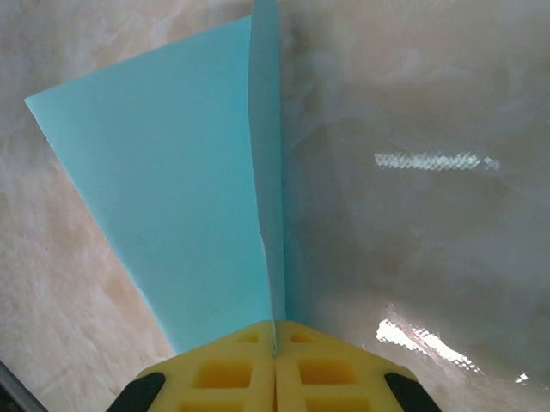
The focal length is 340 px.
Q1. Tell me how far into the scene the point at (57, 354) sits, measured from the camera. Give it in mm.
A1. 290 mm

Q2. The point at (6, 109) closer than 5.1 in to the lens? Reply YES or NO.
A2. NO

